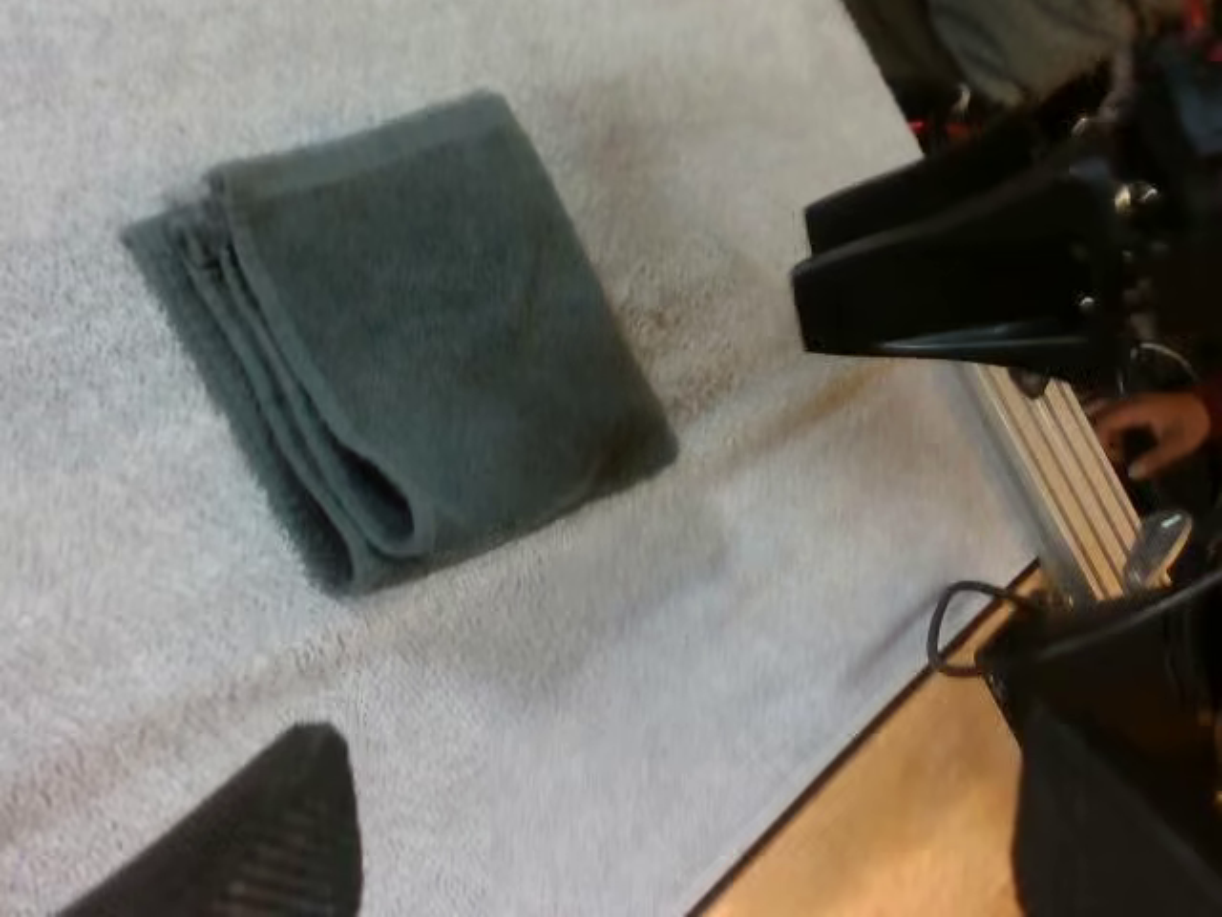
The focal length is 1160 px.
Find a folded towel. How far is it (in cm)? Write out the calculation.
Position in the image: (413, 335)
Edge pixels: (306, 149), (501, 541)
Span in the image = √((501 − 306)² + (541 − 149)²) = 438 px
Actual span ≈ 14.8 cm
Depth = focal length × actual span ÷ span in the image = 1160 × 14.8 ÷ 438 = 39.2 cm
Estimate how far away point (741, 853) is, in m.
0.42
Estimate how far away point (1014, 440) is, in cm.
56.8
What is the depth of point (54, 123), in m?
0.35
